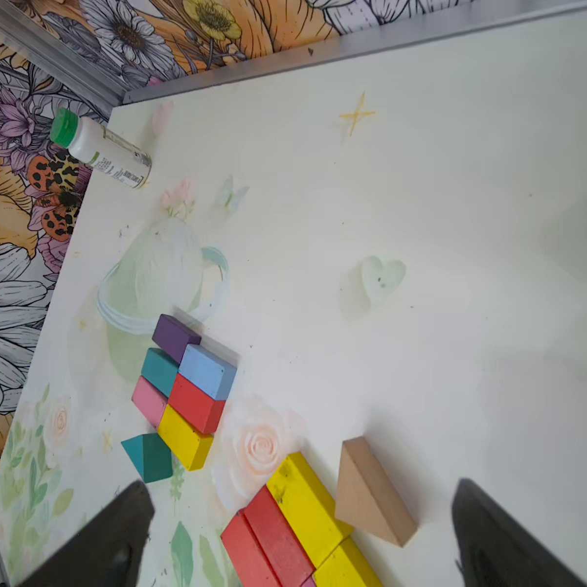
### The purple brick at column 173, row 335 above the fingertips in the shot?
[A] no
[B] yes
[B] yes

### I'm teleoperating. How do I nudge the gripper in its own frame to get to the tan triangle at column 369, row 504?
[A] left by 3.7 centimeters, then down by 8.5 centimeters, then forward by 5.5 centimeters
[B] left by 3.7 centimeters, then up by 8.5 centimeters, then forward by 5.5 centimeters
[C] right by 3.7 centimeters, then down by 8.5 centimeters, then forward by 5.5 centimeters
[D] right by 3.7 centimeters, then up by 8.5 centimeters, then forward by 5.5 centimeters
[C] right by 3.7 centimeters, then down by 8.5 centimeters, then forward by 5.5 centimeters

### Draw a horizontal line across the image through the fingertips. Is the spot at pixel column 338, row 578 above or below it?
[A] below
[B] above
[A] below

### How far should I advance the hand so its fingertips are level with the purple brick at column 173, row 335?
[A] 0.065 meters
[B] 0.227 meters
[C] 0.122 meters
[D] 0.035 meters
[B] 0.227 meters

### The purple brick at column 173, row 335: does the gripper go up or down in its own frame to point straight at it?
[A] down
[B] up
[A] down

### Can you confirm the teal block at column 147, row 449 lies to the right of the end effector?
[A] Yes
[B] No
[B] No

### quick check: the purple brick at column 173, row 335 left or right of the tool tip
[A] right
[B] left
[B] left

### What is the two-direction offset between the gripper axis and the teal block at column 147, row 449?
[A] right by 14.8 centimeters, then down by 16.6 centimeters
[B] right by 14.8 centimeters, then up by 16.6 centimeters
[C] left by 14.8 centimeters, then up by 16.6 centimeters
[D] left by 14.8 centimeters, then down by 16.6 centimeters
[D] left by 14.8 centimeters, then down by 16.6 centimeters

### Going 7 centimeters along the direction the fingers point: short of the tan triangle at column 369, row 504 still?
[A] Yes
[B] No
[B] No

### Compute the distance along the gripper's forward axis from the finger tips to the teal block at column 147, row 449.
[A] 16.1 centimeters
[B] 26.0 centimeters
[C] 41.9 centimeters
[A] 16.1 centimeters

